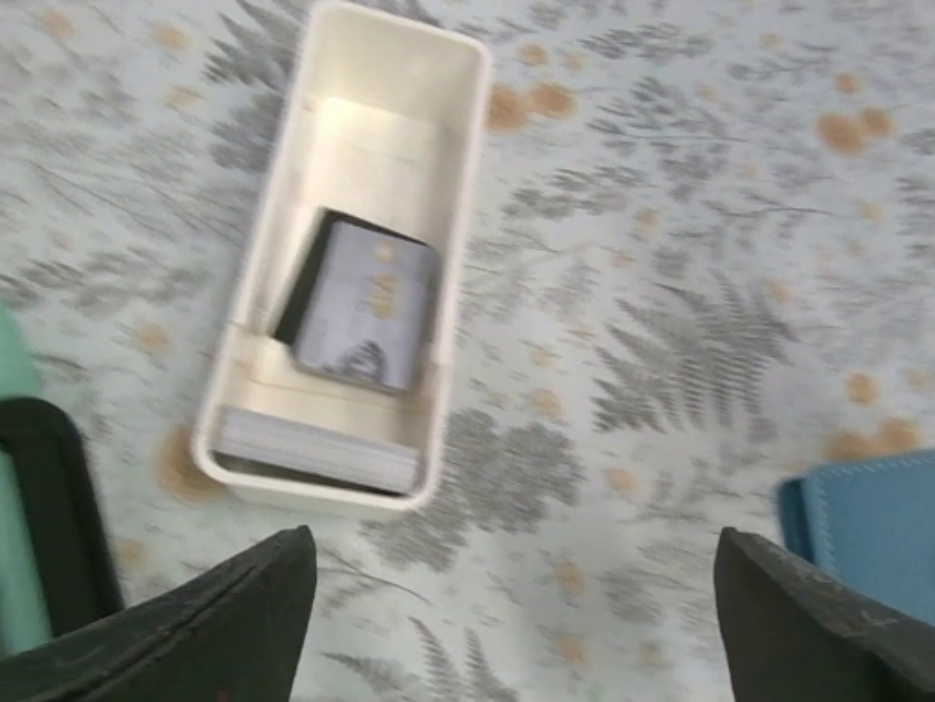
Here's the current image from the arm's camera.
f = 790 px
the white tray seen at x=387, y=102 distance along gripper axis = 37.2cm.
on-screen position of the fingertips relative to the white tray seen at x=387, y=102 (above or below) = Below.
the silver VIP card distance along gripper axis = 24.1cm.
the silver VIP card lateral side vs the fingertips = Left.
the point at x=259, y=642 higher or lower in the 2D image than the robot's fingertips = Lower.
